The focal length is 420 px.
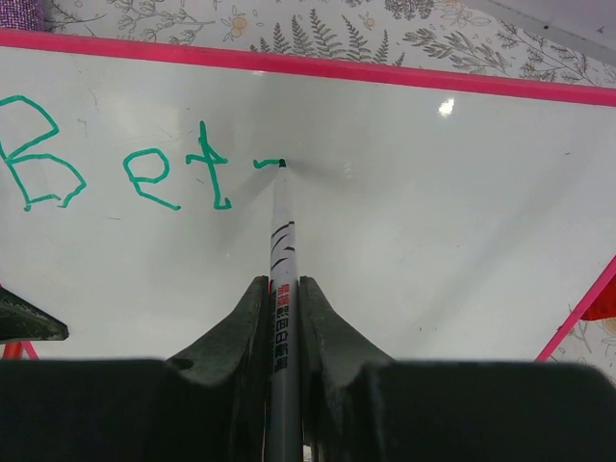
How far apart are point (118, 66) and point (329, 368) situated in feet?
0.49

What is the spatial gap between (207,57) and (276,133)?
4.0 cm

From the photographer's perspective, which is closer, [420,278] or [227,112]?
[227,112]

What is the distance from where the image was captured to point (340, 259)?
0.717ft

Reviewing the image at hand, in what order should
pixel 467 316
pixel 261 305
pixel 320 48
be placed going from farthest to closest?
pixel 320 48, pixel 467 316, pixel 261 305

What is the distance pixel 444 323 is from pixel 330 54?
270 mm

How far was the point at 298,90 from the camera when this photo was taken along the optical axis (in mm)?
166

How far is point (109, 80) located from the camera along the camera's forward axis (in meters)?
0.16

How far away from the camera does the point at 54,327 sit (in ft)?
0.84

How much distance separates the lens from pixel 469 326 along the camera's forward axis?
0.827 feet

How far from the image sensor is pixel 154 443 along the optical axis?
34mm

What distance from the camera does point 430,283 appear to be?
229 mm

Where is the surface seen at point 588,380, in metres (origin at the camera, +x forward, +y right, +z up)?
(0.033, 0.022, -0.012)

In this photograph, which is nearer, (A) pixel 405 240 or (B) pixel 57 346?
(A) pixel 405 240

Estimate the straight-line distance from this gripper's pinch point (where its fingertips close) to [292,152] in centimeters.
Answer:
6.4

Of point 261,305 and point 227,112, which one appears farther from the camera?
point 227,112

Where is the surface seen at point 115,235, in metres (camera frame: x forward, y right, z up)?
(0.213, -0.102, -0.002)

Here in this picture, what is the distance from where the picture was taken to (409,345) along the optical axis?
0.26 metres

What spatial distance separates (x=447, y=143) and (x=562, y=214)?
71mm

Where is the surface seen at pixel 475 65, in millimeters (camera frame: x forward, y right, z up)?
(411, 162, 160)

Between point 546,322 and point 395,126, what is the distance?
6.34 inches

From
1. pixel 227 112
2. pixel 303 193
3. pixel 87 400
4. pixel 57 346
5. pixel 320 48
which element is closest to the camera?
pixel 87 400

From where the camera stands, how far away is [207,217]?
20.4cm

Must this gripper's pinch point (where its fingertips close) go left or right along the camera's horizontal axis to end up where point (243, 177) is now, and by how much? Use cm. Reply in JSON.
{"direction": "left", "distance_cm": 2.1}

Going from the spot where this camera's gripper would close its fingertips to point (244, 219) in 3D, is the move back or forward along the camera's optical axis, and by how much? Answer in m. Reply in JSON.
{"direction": "forward", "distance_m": 0.056}

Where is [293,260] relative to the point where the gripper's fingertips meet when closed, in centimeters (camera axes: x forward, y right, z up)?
(-1.2, 0.3, 1.0)

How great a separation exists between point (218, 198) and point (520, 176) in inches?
5.40
